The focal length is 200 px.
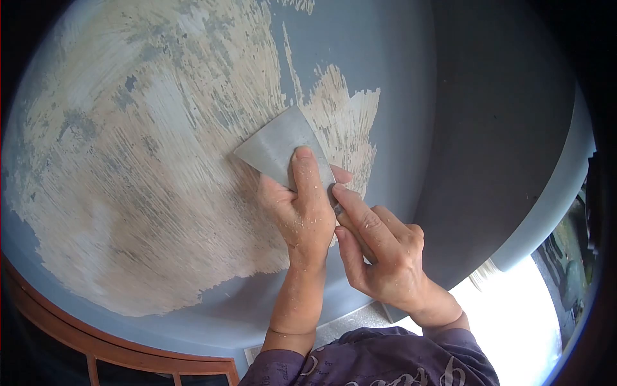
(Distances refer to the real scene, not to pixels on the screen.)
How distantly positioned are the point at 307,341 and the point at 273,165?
284mm

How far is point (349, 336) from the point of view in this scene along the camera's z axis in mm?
388

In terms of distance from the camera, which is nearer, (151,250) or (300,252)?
(300,252)

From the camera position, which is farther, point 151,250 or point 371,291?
point 151,250

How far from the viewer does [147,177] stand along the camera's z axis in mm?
164

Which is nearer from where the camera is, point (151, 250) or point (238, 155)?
point (238, 155)

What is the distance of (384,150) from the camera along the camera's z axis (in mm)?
254

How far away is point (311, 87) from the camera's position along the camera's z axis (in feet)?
0.55

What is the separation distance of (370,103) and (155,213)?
0.29m

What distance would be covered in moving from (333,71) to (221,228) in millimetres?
232

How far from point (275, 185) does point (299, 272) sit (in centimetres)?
9.4

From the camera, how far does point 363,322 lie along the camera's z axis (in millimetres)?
1055

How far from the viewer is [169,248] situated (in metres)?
0.24

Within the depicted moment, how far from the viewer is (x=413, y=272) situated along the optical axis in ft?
0.47

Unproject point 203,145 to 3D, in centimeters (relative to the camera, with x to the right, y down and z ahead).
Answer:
(-9.4, -5.4, 16.9)

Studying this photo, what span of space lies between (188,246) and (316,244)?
0.20 metres

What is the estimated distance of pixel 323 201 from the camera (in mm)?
153

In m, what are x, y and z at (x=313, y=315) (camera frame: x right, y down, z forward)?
(0.020, 0.166, 0.256)

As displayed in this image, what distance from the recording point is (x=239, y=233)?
26.7 cm

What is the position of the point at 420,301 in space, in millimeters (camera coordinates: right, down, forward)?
(132, 109, 168)

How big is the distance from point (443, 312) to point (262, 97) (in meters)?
0.35
